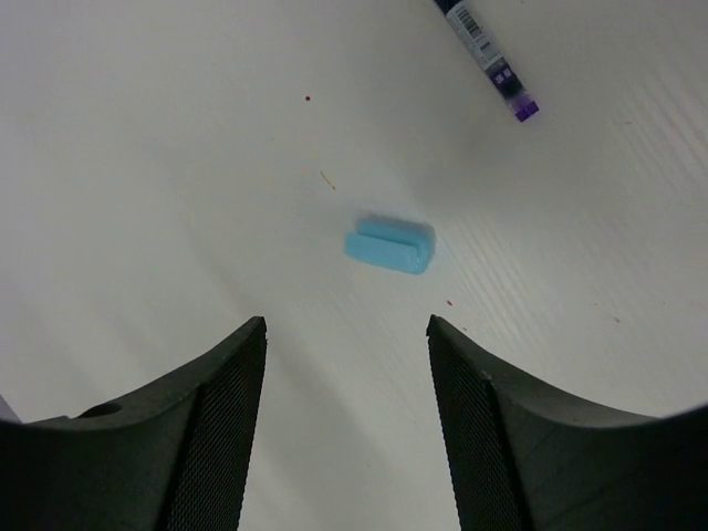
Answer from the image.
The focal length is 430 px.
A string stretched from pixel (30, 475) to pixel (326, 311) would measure 9.3 in.
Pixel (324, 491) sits 13.5 in from the camera.
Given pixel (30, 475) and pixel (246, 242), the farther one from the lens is pixel (246, 242).
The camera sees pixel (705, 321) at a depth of 7.8 in.
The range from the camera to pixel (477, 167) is 8.4 in.
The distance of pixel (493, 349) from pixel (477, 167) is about 4.0 in.
